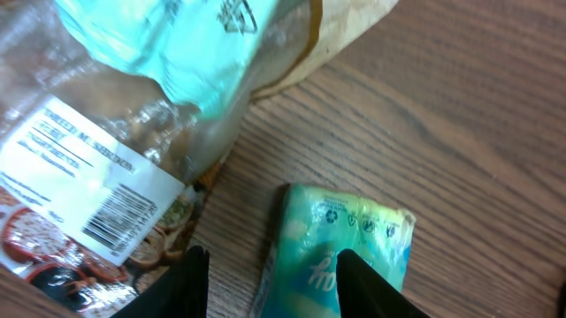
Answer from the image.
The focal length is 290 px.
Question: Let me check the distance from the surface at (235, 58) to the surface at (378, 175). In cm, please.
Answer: It comes to 9.3 cm.

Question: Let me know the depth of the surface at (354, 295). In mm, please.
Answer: About 76 mm.

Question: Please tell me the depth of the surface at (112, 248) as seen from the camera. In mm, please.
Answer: Roughly 100 mm.

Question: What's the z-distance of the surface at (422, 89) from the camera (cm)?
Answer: Depth: 14.4 cm.

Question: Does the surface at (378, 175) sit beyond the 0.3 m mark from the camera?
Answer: no

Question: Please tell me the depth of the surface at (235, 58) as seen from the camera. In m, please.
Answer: The surface at (235, 58) sits about 0.076 m away.

